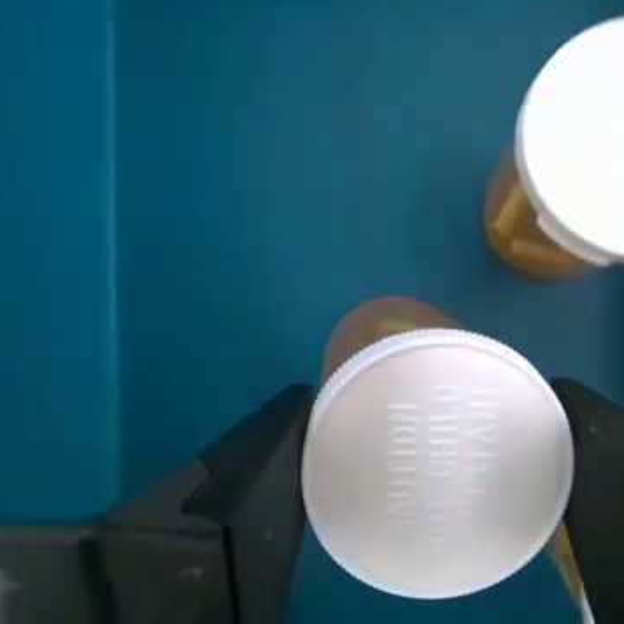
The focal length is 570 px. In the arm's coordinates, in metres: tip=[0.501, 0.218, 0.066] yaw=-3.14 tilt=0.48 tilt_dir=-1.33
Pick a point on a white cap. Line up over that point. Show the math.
White cap: at (439, 461)
Spot straight below the gripper: (417, 406)
Error right in the picture ≈ 0.003 m
Error up in the picture ≈ -0.008 m
Picture right, in the arm's axes = (cos(yaw), sin(yaw)) = (cos(-3.14), sin(-3.14)) = (-1.000, -0.002)
Picture up, in the arm's axes = (-sin(yaw), cos(yaw)) = (0.002, -1.000)
Move = error right · picture right + error up · picture up = 0.003 · (-1.000, -0.002) + (-0.008) · (0.002, -1.000) = (-0.003, 0.008) m
New position = tip + move = (0.501, 0.218) + (-0.003, 0.008) = (0.498, 0.226) m
Length of the move = √((-0.003)² + 0.008²) = 0.009 m
Lined up already (within 0.02 m)? 0.009 < 0.02, so yes
